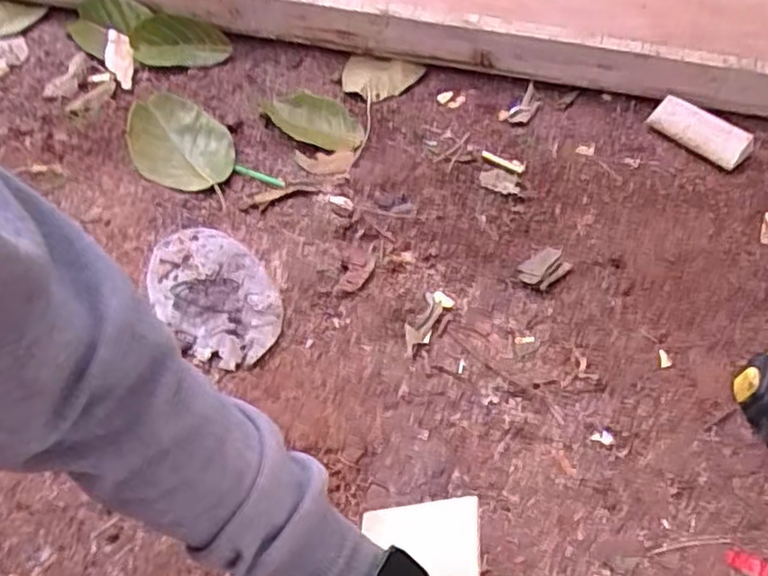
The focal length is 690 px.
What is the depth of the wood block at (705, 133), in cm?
92.4
